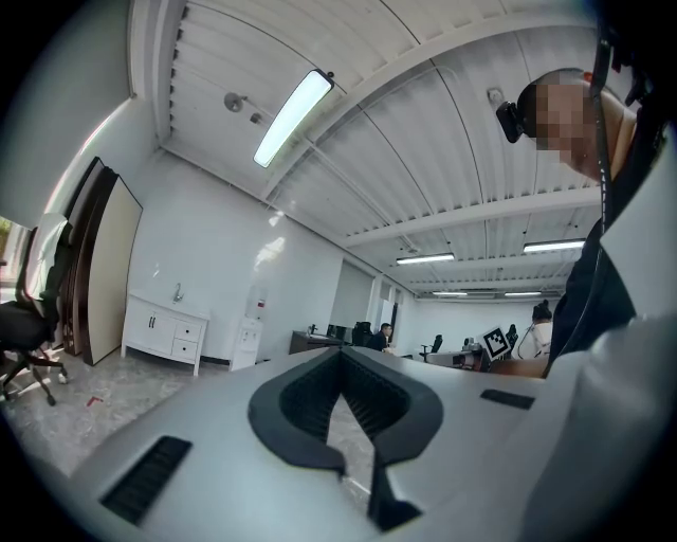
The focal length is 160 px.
more distant: the spot at x=383, y=270 or the spot at x=480, y=226 = spot at x=383, y=270
the spot at x=383, y=328 camera range (centimeters) = 280
measured depth of the spot at x=304, y=343 (centimeters) = 241
depth to the spot at x=256, y=226 (centimeters) = 253
